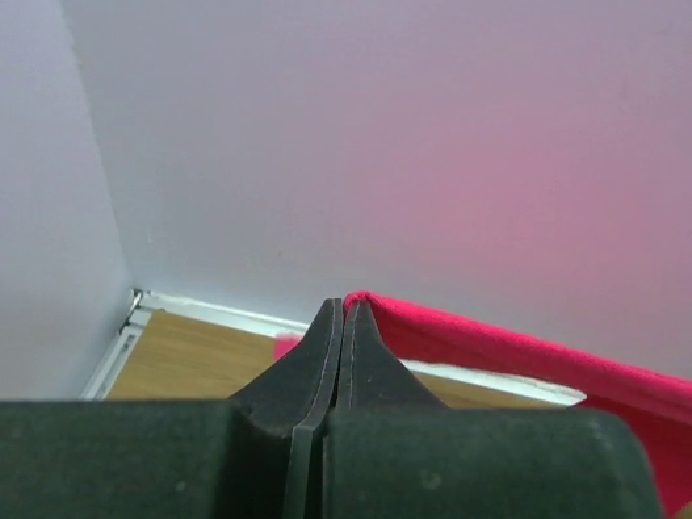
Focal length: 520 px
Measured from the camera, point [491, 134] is 48 centimetres away.
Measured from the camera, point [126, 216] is 66 centimetres away.
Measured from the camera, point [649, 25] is 39 centimetres away.
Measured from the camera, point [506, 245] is 58 centimetres away.
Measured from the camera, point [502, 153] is 50 centimetres away.
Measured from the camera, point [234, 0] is 43 centimetres away.
